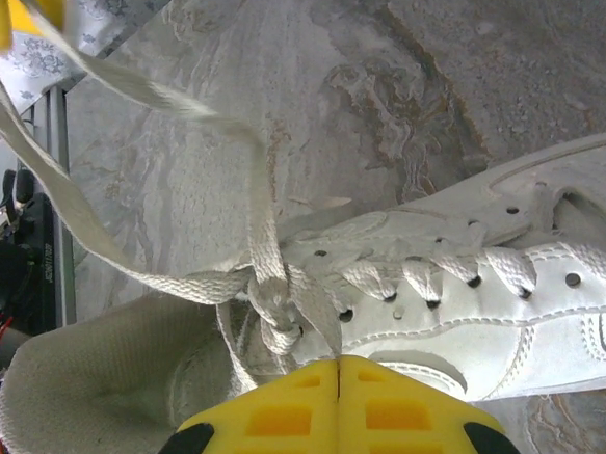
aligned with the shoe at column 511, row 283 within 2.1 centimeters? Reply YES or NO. NO
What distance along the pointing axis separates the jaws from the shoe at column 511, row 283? 0.025 meters
